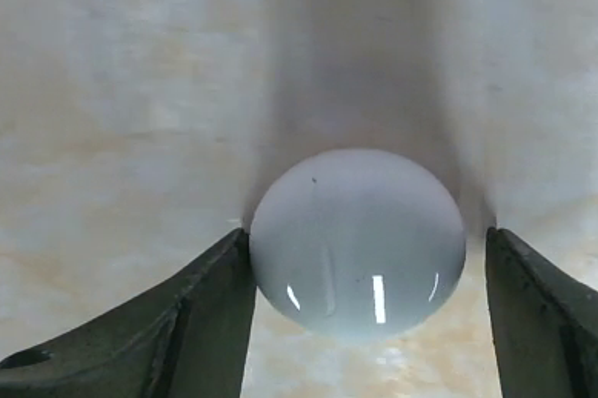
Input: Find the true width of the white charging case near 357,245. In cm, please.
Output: About 4.8 centimetres.
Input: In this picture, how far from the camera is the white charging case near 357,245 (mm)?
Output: About 127 millimetres.
